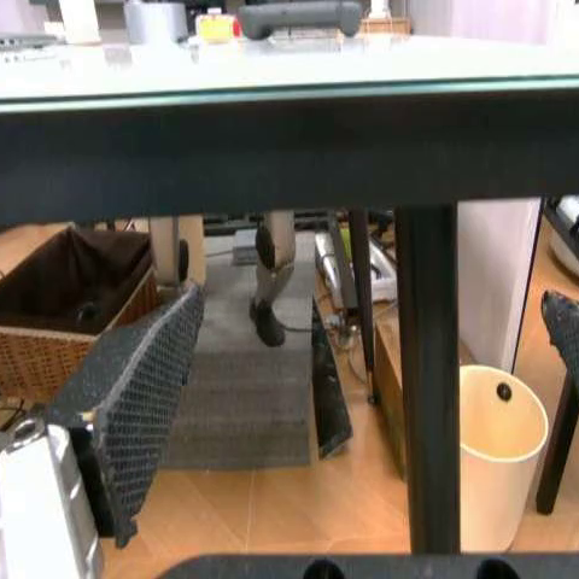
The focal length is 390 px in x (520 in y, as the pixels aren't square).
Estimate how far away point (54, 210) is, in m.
0.192
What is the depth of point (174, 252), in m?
1.015
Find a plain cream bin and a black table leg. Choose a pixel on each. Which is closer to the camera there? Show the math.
Plain cream bin: pixel (504, 421), depth ~ 90.6 cm
Black table leg: pixel (426, 229), depth ~ 26.5 cm
Comparison: 26.5 < 90.6
Answer: black table leg
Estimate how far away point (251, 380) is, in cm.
111.2
